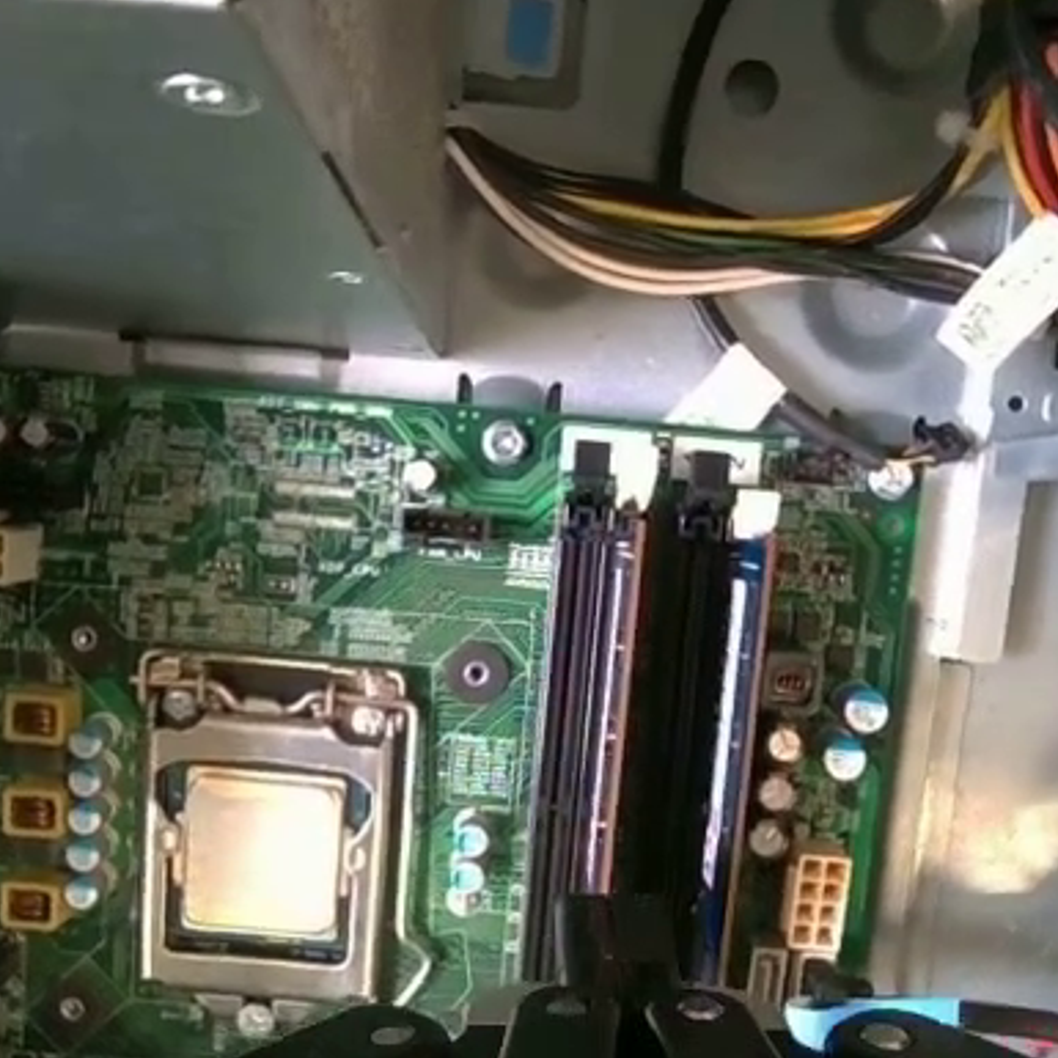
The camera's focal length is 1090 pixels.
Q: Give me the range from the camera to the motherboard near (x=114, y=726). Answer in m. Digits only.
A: 0.207
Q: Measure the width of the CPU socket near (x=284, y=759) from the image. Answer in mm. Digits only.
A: 51
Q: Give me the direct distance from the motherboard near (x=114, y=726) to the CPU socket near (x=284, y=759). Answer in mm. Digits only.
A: 34
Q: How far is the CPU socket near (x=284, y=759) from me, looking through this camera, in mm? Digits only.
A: 204
